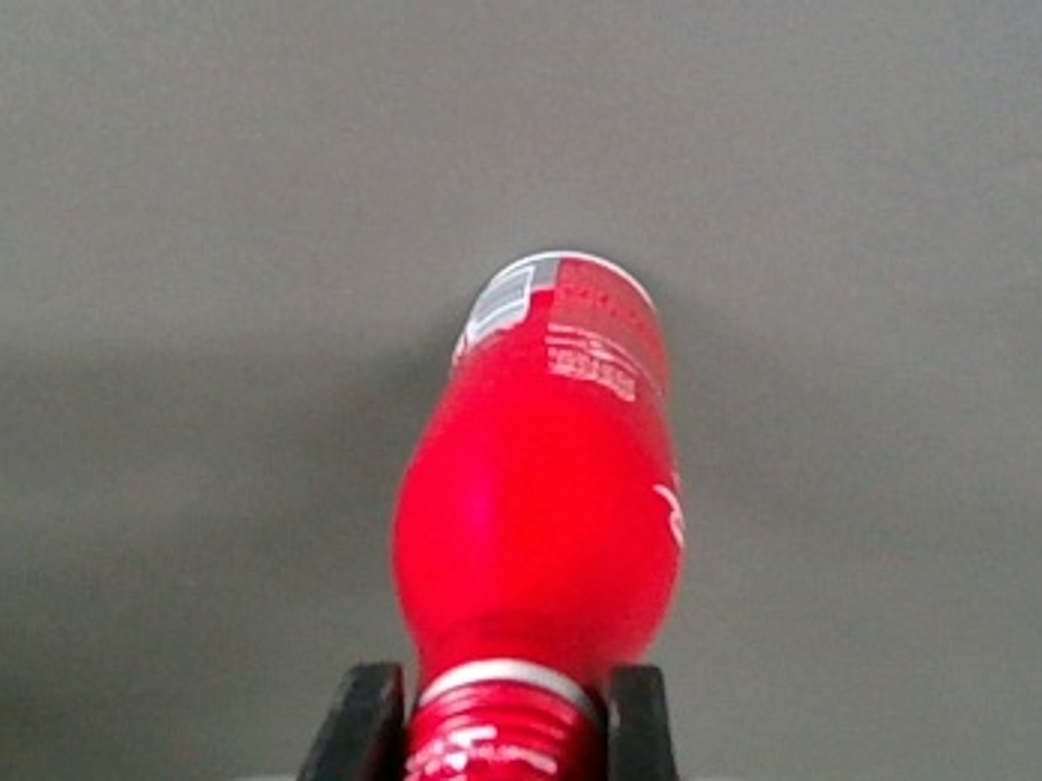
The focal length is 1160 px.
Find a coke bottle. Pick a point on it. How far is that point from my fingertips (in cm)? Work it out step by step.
Where the fingertips would meet: at (489, 730), depth: about 15.5 cm
Coke bottle: at (537, 513), depth: about 17.0 cm
Forward = object depth - fingertip depth = 17.0 - 15.5 = 1.5 cm
Right of the fingertips: about 0.6 cm
Down from the fingertips: about -2.7 cm
Distance = sqrt(forward^2 + right^2 + down^2) = sqrt(1.5^2 + 0.6^2 + (-2.7)^2) = 3.1 cm
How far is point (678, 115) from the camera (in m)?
0.29
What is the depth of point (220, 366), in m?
0.30
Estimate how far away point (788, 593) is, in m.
0.34
